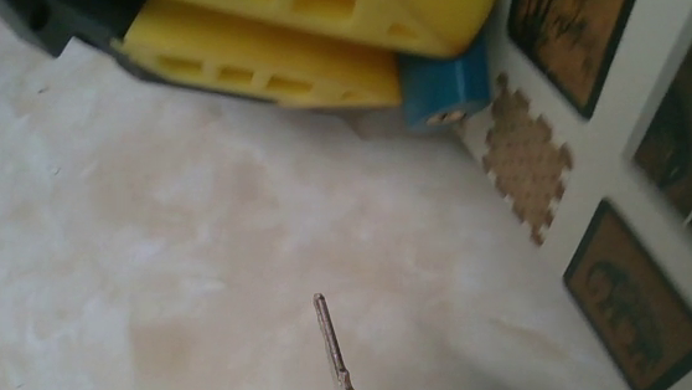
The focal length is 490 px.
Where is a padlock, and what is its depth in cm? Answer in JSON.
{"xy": [443, 88], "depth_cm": 9.6}
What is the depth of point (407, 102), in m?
0.11
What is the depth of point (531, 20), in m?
0.09
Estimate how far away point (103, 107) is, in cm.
21.9
